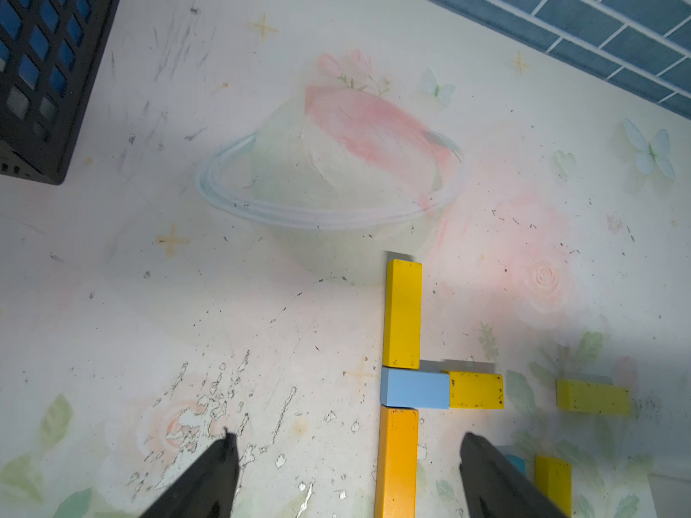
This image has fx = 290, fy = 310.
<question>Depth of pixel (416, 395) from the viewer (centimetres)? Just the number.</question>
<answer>24.1</answer>
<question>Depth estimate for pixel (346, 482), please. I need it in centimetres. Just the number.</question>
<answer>22.6</answer>
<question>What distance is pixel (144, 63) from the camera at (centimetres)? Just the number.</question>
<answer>25.6</answer>
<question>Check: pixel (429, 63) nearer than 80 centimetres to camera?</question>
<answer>yes</answer>
